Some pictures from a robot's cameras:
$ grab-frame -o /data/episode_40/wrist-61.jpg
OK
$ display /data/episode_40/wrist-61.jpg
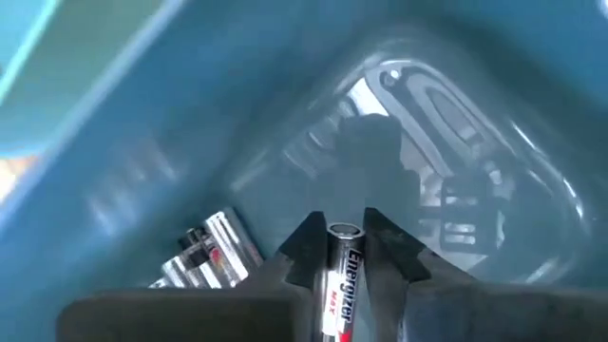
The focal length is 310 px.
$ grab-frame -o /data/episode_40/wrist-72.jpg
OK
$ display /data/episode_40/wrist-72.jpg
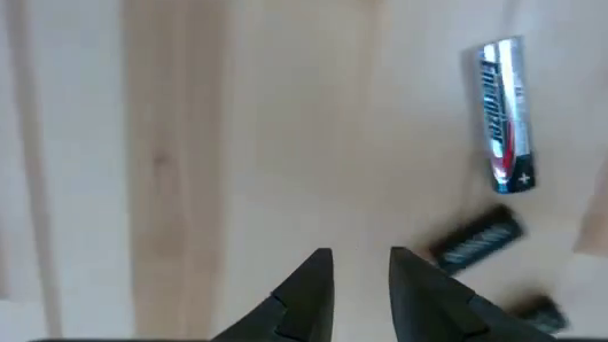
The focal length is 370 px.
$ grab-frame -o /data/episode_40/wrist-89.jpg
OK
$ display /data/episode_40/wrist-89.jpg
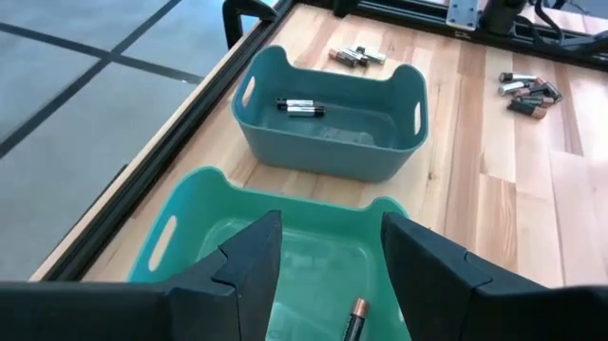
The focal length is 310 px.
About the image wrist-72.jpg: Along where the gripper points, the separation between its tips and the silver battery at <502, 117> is 3.2 centimetres.
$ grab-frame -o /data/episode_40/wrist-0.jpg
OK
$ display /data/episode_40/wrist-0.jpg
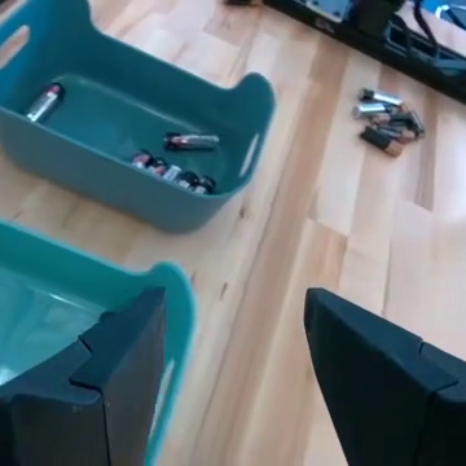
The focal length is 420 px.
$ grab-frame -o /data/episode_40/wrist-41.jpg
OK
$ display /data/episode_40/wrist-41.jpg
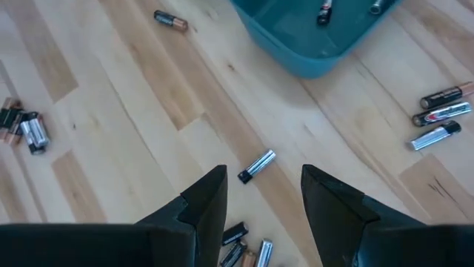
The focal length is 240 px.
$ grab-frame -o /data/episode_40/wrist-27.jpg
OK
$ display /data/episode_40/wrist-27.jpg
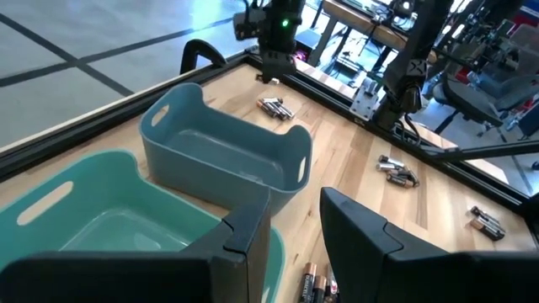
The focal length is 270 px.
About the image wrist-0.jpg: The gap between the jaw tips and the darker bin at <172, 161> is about 28.1 centimetres.
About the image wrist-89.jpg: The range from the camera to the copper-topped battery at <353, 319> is 27.5 centimetres.
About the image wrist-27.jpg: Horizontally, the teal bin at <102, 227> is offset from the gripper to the left.
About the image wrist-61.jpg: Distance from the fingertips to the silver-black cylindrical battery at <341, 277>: 2.4 centimetres.
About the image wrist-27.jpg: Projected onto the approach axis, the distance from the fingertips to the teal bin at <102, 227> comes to 14.1 centimetres.
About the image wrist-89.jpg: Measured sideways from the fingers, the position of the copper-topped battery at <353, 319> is 3.1 centimetres right.
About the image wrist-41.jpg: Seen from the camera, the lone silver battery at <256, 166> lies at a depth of 27.4 centimetres.
